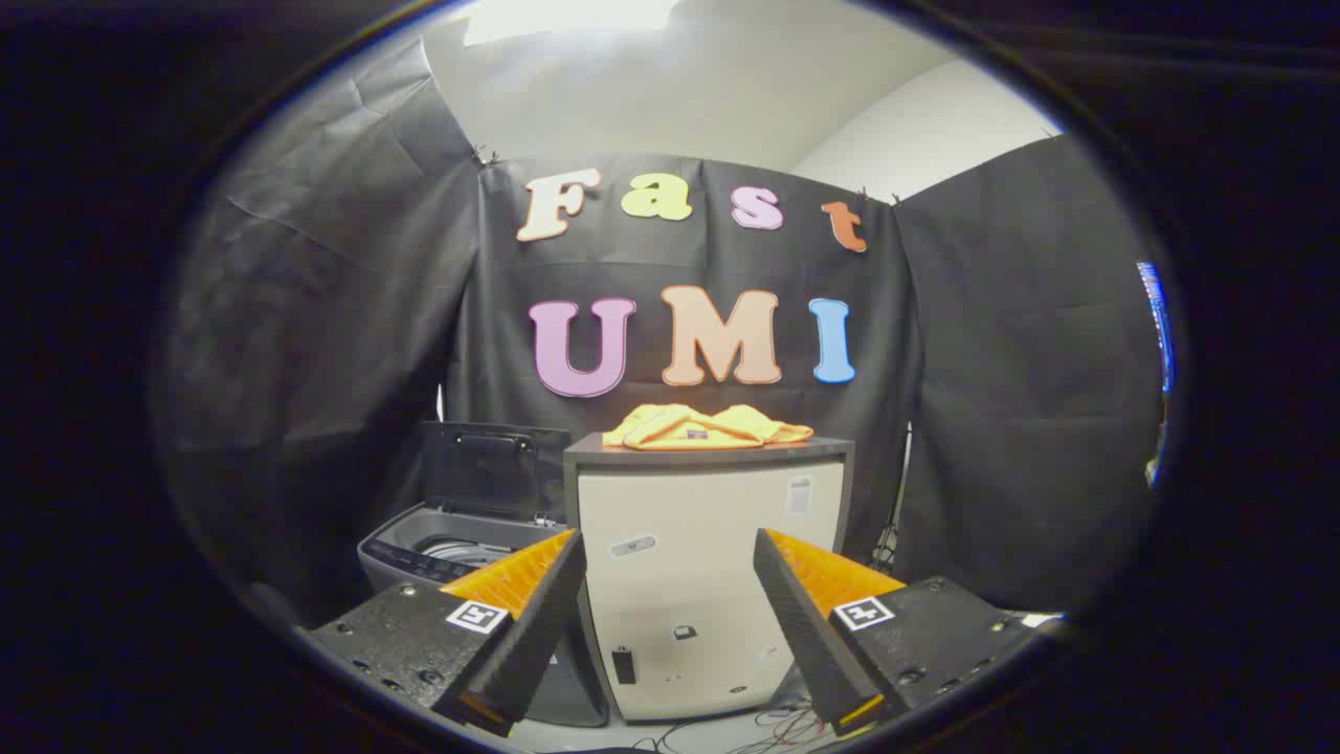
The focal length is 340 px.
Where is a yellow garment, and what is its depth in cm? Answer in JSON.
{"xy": [663, 427], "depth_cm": 41.9}
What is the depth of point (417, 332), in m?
0.626
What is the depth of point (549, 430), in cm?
64.2
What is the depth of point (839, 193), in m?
0.990
